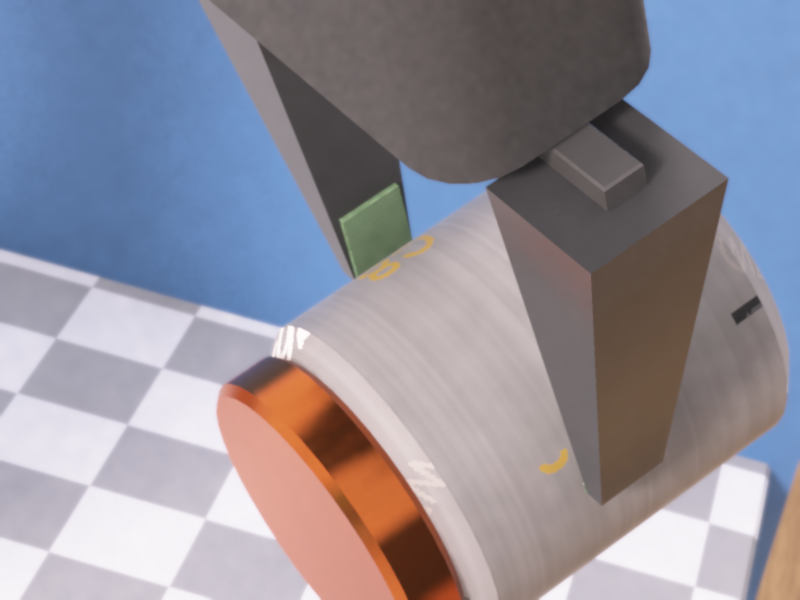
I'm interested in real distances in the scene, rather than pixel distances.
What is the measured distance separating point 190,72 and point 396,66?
60.8 cm

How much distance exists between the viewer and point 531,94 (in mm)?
454

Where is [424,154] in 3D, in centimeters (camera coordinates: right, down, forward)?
(0.4, -2.6, 46.1)

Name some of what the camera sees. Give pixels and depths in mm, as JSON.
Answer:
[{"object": "jar", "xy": [467, 426], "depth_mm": 538}]

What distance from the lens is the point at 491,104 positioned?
45.0cm

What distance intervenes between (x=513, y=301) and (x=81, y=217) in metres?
0.56

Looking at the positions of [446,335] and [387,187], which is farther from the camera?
[387,187]

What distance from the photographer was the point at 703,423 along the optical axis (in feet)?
1.84

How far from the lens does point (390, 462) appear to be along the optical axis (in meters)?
0.54

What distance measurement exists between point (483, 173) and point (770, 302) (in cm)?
12.6

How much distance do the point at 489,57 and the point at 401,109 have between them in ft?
0.07

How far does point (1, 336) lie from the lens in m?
1.05

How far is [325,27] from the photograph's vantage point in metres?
0.46

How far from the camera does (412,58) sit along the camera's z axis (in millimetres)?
443

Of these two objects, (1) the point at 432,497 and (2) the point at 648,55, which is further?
(1) the point at 432,497

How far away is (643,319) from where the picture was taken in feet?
1.59

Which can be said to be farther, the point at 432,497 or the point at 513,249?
the point at 432,497

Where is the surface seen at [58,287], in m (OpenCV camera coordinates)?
(-0.142, -0.005, 1.088)
